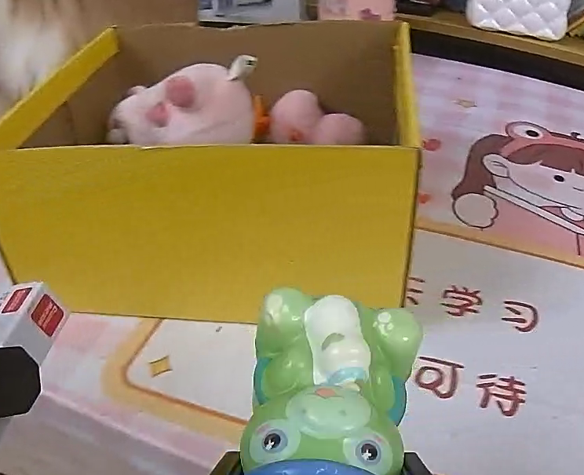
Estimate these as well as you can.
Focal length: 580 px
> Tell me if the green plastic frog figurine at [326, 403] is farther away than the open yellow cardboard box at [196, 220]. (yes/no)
no
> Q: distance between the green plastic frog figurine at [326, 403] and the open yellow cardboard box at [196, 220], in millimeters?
Just about 189 millimeters.
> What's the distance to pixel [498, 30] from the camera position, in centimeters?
Pixel [498, 30] sits about 67.6 centimeters away.
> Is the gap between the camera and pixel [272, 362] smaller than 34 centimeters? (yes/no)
yes
